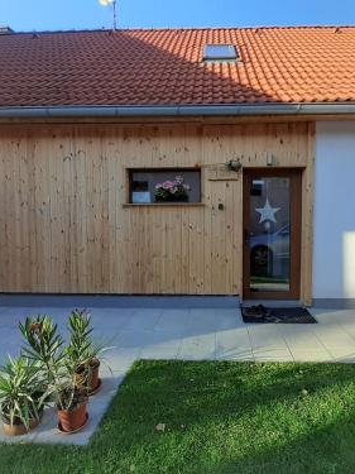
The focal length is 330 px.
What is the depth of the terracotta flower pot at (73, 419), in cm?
240.8
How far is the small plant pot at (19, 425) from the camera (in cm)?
240.0
